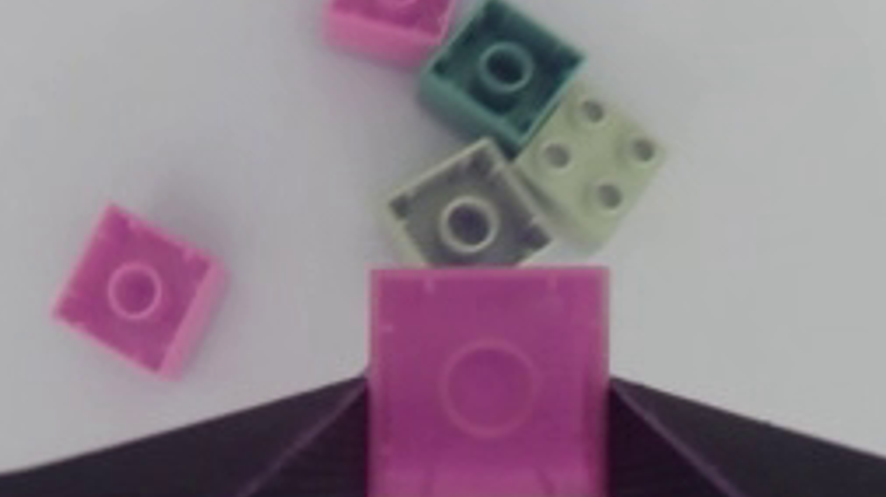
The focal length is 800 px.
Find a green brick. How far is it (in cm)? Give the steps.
Location: (499, 71)
Edges: (450, 43), (548, 111)
Size in pixels = sqrt((548 - 450)**2 + (111 - 43)**2) = 119 px
True size ~ 3.2 cm
Depth = focal length * true size / size in pixels = 800 * 3.2 / 119 = 21.5 cm
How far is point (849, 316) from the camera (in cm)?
22.1
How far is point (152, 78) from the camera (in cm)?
20.7
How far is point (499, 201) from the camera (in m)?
0.196
